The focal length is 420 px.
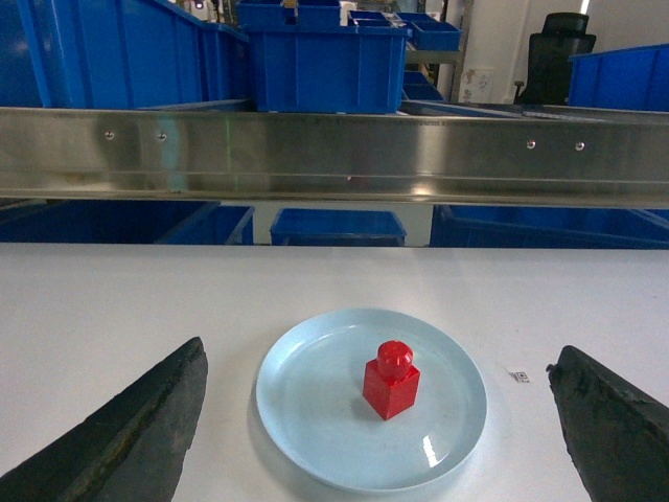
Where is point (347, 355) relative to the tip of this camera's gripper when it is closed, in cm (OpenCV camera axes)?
(-0.4, 6.3, 28.0)

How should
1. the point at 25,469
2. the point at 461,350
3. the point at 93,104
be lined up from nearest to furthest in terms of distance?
the point at 25,469
the point at 461,350
the point at 93,104

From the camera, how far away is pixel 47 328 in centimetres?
40.8

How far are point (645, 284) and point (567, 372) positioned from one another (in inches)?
20.73

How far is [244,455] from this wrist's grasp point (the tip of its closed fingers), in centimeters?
23.9

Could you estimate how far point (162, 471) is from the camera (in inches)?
3.15

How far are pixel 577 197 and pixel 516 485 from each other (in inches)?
14.04

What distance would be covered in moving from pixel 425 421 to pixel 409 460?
36 mm

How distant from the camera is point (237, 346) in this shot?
0.39 metres

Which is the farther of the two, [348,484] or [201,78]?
[201,78]

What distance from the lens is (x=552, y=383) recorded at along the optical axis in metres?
0.10

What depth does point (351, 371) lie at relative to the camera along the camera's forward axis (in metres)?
0.36

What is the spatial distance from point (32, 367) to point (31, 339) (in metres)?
0.04

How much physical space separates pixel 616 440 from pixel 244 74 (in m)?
1.11

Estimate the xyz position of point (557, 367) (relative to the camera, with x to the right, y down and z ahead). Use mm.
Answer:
(50, 25, 98)

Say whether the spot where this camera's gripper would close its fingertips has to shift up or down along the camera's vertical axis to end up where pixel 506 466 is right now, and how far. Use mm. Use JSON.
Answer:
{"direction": "down", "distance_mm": 122}

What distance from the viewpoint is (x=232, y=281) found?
0.49 metres

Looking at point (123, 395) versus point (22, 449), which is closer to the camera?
point (123, 395)

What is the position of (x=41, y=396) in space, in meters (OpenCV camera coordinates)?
(-0.244, 0.110, 0.337)

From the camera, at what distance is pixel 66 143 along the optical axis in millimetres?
448

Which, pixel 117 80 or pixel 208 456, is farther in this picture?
pixel 117 80

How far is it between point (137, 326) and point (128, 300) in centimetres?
5.1

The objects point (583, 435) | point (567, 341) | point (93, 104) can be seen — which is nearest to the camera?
point (583, 435)

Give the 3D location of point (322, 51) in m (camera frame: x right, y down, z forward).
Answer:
(-0.041, -0.433, 0.859)

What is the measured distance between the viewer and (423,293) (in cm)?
47.7

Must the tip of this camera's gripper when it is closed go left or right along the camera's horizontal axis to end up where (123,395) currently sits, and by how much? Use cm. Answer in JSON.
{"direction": "left", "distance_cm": 4.9}

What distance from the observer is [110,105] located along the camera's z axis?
505mm
